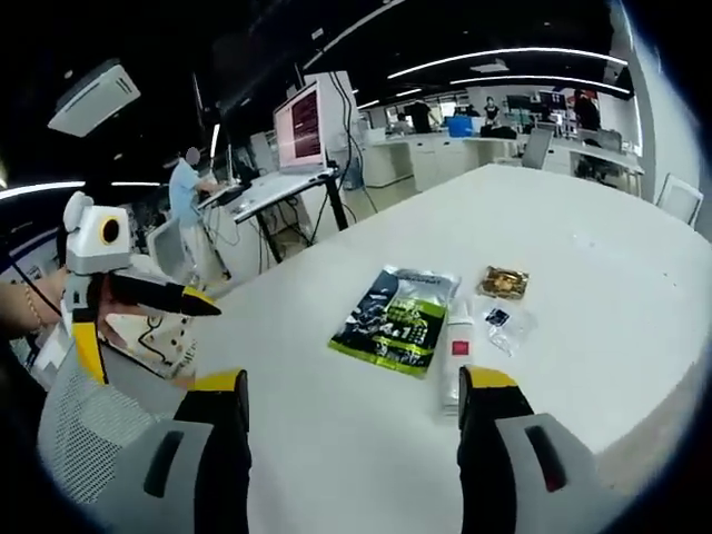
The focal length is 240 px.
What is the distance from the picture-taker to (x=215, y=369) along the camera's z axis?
25.9cm

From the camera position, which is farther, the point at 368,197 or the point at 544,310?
the point at 368,197

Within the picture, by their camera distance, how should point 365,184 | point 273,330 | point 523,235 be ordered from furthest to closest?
point 365,184, point 523,235, point 273,330

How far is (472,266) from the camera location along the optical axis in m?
0.311

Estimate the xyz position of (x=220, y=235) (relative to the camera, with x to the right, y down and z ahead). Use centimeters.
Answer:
(-100.7, -24.8, 158.2)

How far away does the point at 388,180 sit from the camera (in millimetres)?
3615

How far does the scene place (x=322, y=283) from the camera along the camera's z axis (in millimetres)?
376

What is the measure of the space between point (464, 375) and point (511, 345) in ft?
0.478

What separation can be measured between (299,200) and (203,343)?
5.863 ft

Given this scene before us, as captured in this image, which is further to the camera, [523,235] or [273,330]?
[523,235]

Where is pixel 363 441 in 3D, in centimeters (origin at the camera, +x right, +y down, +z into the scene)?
(0.9, 14.3, 15.6)

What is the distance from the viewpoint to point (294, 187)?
504 mm

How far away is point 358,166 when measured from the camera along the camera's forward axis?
373.2cm

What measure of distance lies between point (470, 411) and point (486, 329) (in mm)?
172

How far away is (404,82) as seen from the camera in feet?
13.057

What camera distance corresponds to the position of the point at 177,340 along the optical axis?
1.605 ft

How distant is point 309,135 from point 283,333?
0.488 m

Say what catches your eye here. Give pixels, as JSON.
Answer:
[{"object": "little clear sachet", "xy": [500, 320]}]
